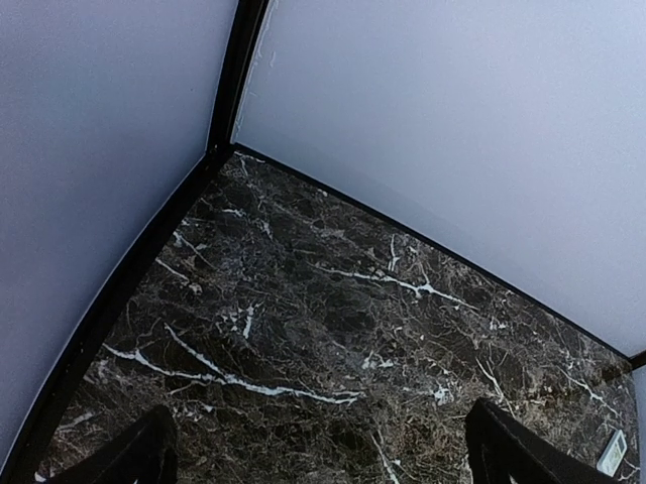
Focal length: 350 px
How do pixel 457,365 and pixel 535,88 compare, which is closer to the camera?
pixel 535,88
Which of these two is further from the camera: pixel 497,262, pixel 462,128?
pixel 497,262
Could you tell me how far apart pixel 296,157 and pixel 467,316 really are? [cm]
37.1
Find the depth of pixel 467,316. [cm]
49.8
What distance is pixel 296,157 from the camera at? [cm]
54.4
Checking: how far is pixel 457,365 from pixel 131,286? [cm]
43.4
